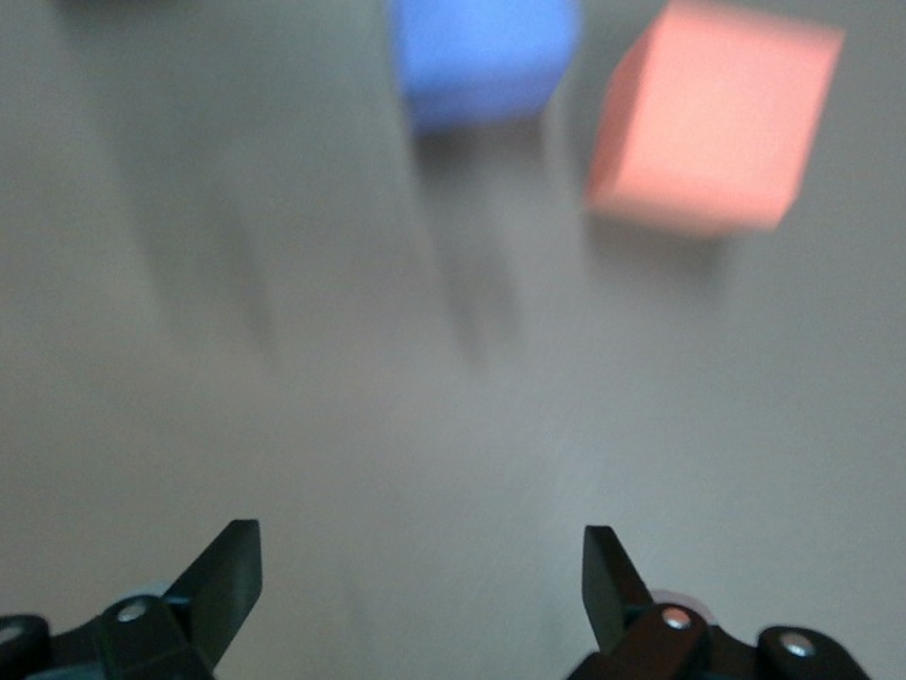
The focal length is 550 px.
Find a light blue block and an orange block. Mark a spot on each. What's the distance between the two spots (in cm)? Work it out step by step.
Light blue block: pixel (476, 60), depth ≈ 19.2 cm
Orange block: pixel (715, 98), depth ≈ 19.0 cm
Gap in the image plane ≈ 8.5 cm
Depth gap = 19.2 - 19.0 = 0.2 cm
Distance = sqrt(gap in the image plane^2 + depth gap^2) = sqrt(8.5^2 + 0.2^2) = 8.5 cm
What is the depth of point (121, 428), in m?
0.266
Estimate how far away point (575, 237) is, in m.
0.255
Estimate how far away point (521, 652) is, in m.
0.282
